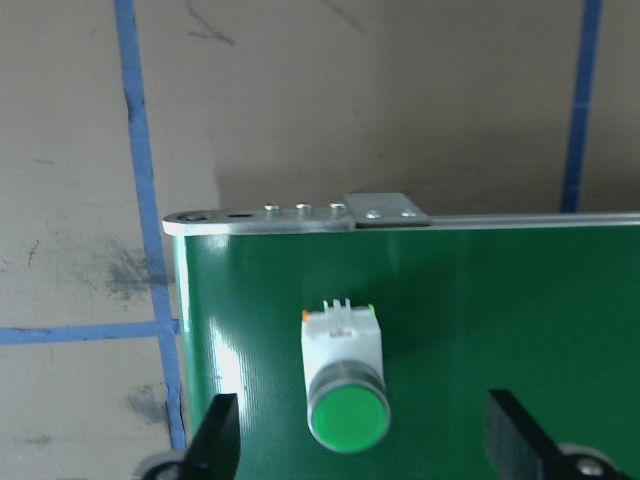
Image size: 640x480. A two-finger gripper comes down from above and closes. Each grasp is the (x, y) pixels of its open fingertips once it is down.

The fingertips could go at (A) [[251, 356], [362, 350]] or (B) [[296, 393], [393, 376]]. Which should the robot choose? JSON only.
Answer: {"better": "B", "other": "finger_hits_object"}

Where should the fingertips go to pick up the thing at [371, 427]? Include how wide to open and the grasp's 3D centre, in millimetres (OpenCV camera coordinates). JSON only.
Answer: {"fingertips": [[278, 366], [402, 358]], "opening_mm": 55, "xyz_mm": [7, 55, 204]}

